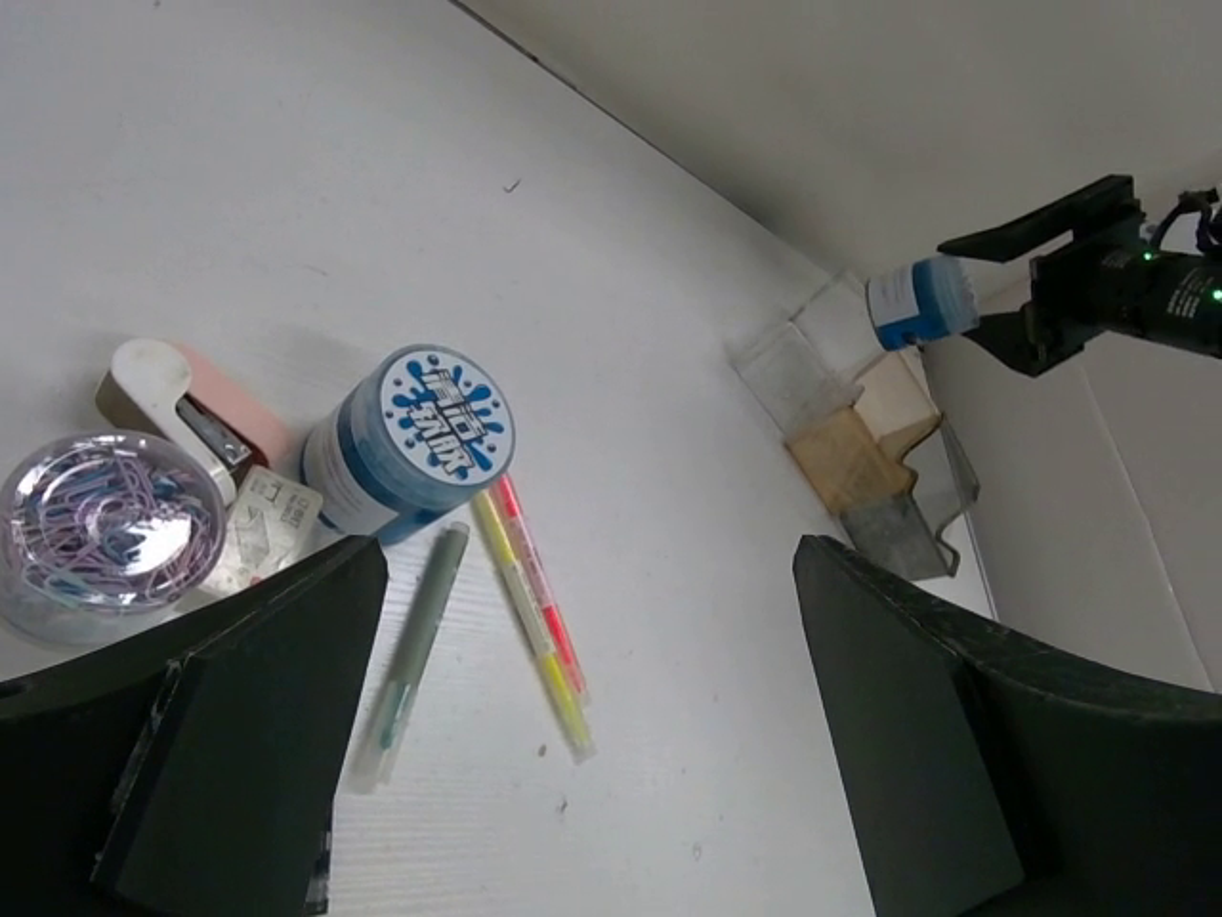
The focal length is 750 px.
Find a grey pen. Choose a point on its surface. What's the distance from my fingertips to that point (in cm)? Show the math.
Where the fingertips would meet: pixel (586, 550), depth ~ 14.9 cm
Grey pen: pixel (405, 673), depth ~ 30.8 cm
Forward = object depth - fingertip depth = 30.8 - 14.9 = 15.9 cm
Right of the fingertips ~ -8.1 cm
Down from the fingertips ~ 6.8 cm
Distance = sqrt(forward**2 + right**2 + down**2) = sqrt(15.9**2 + (-8.1)**2 + 6.8**2) = 19.1 cm
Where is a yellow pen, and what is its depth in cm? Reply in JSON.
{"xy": [524, 602], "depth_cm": 36.3}
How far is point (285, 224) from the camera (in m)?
0.356
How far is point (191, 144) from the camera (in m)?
0.338
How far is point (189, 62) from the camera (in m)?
0.354
